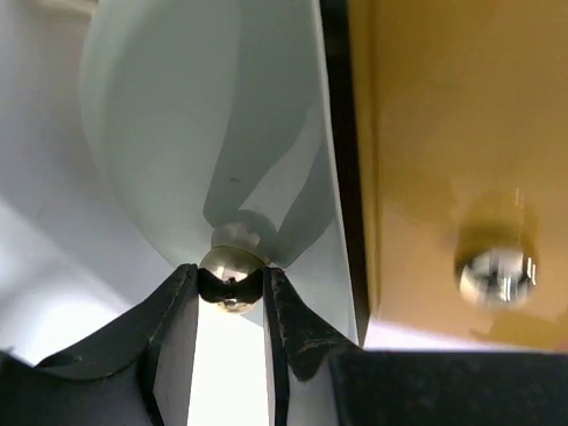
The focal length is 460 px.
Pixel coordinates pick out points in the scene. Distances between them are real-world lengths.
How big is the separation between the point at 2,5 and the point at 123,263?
0.107 meters

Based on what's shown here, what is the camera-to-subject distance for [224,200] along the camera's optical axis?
13.1 centimetres

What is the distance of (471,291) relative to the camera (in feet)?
0.464

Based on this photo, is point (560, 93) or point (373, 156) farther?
point (373, 156)

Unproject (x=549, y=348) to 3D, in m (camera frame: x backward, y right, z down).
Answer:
(-0.215, 0.121, 0.062)

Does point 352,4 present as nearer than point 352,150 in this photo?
Yes

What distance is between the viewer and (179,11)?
0.284ft

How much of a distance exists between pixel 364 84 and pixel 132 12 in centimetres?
5.1

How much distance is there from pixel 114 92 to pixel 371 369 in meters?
0.100

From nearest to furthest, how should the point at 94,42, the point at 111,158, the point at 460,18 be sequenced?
the point at 460,18
the point at 94,42
the point at 111,158

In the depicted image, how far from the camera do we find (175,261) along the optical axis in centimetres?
16.9

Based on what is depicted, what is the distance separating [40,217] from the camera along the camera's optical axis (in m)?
0.146

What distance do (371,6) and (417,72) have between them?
0.059ft

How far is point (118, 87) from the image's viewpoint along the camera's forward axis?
0.358ft

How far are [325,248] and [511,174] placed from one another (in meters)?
0.053

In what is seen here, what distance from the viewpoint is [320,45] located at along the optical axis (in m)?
0.086

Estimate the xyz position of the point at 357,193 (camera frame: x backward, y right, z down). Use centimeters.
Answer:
(-13.7, 2.2, -0.6)

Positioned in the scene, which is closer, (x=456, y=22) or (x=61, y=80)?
(x=456, y=22)

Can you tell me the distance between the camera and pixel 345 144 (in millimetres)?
117

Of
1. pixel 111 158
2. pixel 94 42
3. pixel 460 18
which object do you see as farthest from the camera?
pixel 111 158

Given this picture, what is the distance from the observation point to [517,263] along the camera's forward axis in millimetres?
134

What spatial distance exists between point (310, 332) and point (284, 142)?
0.044 m

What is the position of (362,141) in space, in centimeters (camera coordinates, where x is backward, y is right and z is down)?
(-11.6, 1.9, -1.8)
